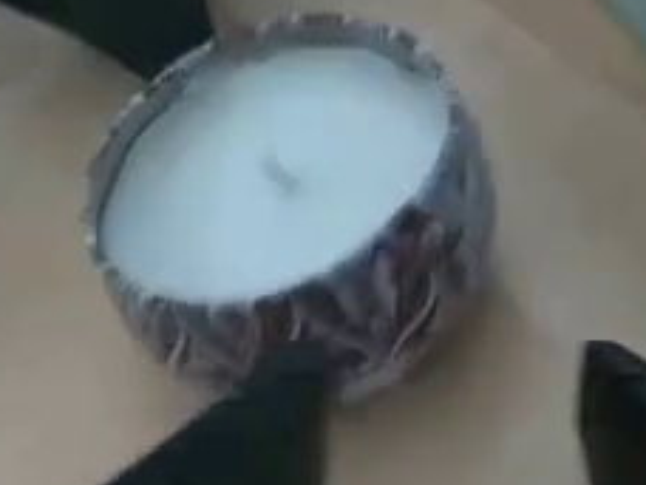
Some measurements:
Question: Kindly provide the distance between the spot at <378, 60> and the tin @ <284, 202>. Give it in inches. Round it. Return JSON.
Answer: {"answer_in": 1}

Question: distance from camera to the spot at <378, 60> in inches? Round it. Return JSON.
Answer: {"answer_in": 6}

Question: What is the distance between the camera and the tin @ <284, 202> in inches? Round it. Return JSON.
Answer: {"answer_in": 5}

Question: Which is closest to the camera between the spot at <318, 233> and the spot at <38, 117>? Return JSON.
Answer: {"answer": "spot at <318, 233>"}

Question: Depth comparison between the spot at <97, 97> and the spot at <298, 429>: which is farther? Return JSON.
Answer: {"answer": "spot at <97, 97>"}

